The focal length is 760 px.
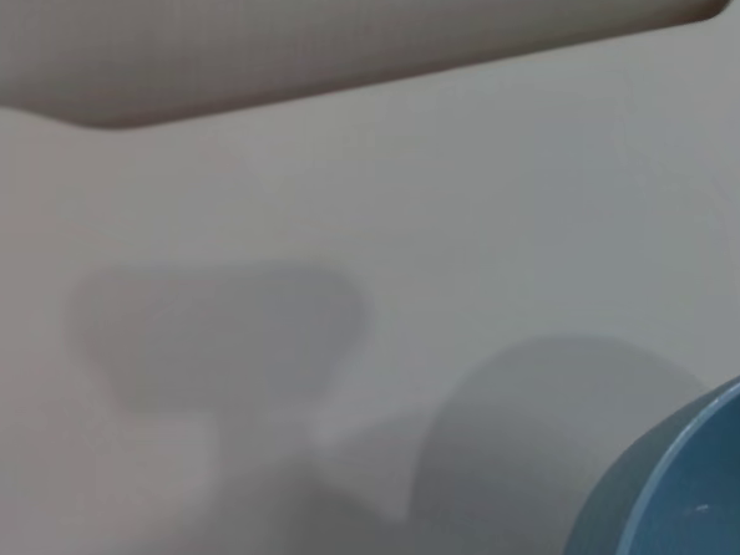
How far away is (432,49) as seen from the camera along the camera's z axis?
39.4 cm

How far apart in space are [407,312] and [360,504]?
0.074 m

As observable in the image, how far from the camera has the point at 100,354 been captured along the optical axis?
0.858 ft

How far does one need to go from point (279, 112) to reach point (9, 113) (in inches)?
4.16

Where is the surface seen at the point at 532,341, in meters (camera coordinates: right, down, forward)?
(0.063, 0.025, 0.295)

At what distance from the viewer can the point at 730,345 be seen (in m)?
0.311

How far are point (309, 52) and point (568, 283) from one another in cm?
16.5

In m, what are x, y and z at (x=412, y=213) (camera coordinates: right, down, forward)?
(0.018, -0.026, 0.311)

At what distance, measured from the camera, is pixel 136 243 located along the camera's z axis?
0.283 metres

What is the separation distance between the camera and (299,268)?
11.43 inches

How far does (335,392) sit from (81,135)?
0.144 m

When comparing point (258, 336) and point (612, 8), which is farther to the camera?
point (612, 8)

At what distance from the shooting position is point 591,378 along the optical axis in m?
0.292

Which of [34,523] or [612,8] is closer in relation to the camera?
[34,523]

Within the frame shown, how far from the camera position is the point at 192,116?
0.370 metres

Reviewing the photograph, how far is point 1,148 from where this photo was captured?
0.952ft

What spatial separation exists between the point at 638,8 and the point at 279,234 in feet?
0.869

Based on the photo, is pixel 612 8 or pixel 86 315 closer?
pixel 86 315

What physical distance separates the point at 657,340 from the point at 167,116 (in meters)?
0.242

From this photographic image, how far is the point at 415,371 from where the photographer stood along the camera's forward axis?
28.0cm

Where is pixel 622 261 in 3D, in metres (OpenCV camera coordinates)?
(0.106, -0.007, 0.320)
